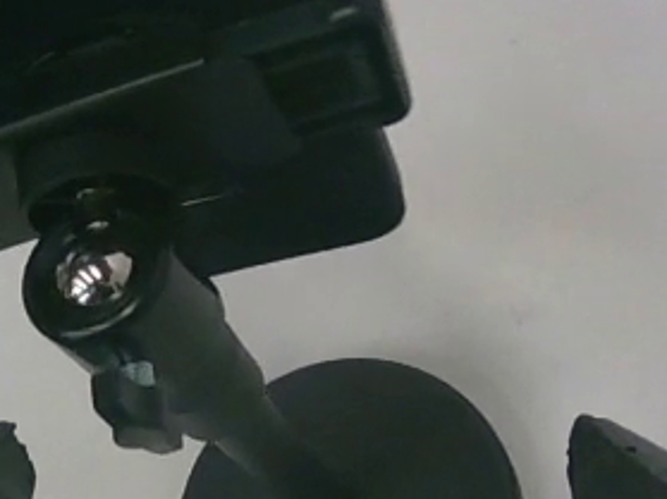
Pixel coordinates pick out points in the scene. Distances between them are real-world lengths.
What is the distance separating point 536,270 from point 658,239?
0.135 feet

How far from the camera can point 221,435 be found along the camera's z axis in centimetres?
18.6

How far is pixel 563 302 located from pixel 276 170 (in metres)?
0.170

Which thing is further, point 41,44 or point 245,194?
point 245,194

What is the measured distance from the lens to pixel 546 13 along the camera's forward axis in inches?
14.94

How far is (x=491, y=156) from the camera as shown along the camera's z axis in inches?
13.89

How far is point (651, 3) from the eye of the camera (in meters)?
0.368

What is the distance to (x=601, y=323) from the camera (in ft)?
1.009

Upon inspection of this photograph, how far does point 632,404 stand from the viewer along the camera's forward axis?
0.291 m

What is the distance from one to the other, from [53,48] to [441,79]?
249mm

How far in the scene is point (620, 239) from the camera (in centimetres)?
32.1

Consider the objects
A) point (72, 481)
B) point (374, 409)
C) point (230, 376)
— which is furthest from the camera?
point (72, 481)

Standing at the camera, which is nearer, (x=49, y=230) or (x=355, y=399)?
(x=49, y=230)

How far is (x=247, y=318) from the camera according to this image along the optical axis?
1.134 feet

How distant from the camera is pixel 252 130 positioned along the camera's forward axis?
0.158 metres

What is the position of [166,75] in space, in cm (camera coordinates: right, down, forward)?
(-2.6, -2.6, 14.4)

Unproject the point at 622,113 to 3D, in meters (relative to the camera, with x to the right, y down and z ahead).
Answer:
(0.105, -0.049, 0.347)

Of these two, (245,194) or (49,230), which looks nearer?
(49,230)

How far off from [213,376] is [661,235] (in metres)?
0.203

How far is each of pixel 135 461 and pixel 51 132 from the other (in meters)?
0.205

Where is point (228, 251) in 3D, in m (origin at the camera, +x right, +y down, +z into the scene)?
(-0.022, 0.001, 0.195)

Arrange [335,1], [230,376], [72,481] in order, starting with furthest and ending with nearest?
[72,481]
[230,376]
[335,1]

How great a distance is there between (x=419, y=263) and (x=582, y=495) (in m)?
0.197
